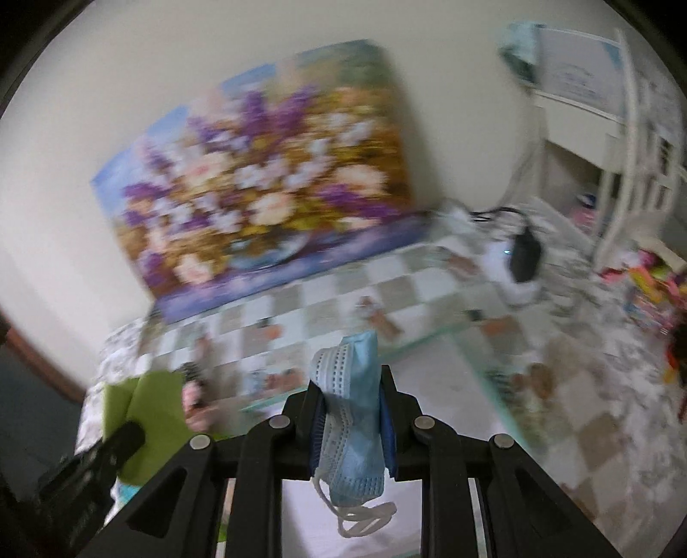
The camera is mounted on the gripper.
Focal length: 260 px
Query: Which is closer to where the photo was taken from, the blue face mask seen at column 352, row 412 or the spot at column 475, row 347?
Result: The blue face mask seen at column 352, row 412
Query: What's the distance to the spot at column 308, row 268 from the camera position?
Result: About 48.6 cm
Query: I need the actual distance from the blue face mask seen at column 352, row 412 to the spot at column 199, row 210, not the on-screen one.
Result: About 45.0 cm
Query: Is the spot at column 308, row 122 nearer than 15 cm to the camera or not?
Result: Nope
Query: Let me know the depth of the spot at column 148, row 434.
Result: About 12.0 cm
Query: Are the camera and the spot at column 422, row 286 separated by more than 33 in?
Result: Nope
